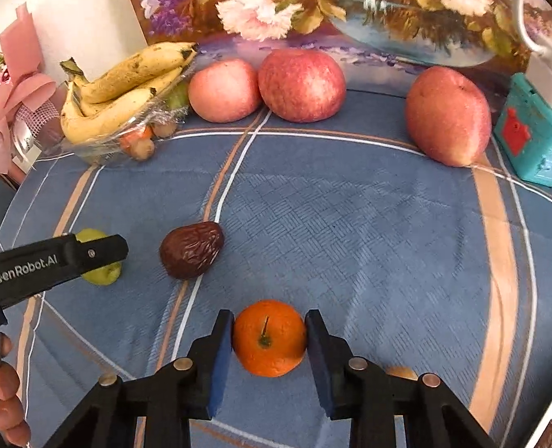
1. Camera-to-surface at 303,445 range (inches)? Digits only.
3.9
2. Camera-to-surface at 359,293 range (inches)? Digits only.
5.3
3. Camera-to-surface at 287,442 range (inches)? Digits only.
4.0
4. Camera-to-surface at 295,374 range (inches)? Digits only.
4.7
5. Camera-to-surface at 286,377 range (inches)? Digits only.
4.7
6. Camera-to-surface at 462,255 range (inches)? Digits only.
5.0
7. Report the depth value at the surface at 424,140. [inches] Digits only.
6.3
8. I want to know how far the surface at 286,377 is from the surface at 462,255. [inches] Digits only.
5.2
